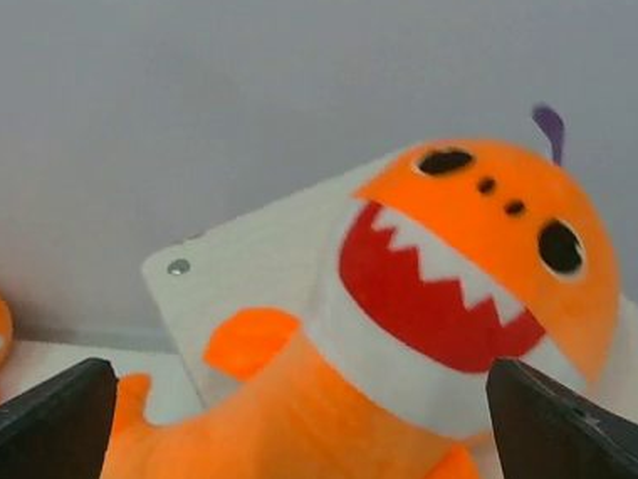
Along the camera's viewing axis, the spot at (177, 177) is 61.3cm out.
The vector from the spot at (417, 417) to the spot at (289, 352) has a length of 5.1cm.
The estimated depth of the spot at (417, 417) from the camera is 21.1cm.
The Euclidean distance from the spot at (502, 291) to the spot at (177, 177) measures 45.3cm.
From where the picture was taken, the spot at (321, 478) is about 21.4cm away.
